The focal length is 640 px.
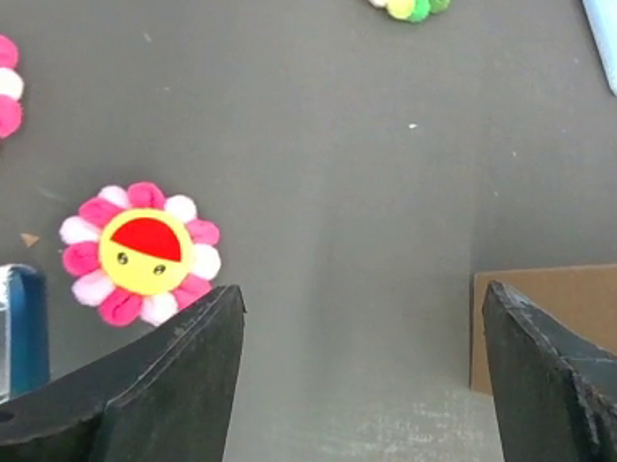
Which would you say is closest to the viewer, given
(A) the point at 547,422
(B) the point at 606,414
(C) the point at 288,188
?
(B) the point at 606,414

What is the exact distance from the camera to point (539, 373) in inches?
3.91

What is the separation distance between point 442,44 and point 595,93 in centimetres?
10.4

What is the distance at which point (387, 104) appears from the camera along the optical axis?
342 mm

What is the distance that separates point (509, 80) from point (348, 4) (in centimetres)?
10.4

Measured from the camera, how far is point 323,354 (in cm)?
31.0

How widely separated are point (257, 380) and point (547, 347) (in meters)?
0.22

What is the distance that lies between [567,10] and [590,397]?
0.36 meters

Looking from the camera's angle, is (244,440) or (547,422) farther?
(244,440)

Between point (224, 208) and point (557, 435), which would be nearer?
point (557, 435)

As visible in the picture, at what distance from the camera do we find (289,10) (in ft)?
1.11

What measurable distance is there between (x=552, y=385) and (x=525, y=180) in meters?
0.28

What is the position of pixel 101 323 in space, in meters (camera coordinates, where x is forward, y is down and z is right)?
(0.290, 0.041, -0.092)

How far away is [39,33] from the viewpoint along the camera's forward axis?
1.008ft

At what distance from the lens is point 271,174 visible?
32.0 centimetres

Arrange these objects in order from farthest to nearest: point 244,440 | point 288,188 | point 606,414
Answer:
1. point 288,188
2. point 244,440
3. point 606,414

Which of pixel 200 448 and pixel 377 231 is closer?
pixel 200 448

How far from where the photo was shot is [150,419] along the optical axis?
90mm

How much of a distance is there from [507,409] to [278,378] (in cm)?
18.9

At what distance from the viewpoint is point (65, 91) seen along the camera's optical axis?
0.30 meters

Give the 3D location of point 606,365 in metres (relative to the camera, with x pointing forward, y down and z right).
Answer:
(0.093, 0.020, 0.045)

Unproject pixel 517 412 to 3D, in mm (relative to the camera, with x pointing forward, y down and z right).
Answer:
(115, 34, 39)

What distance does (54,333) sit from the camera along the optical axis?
0.936ft
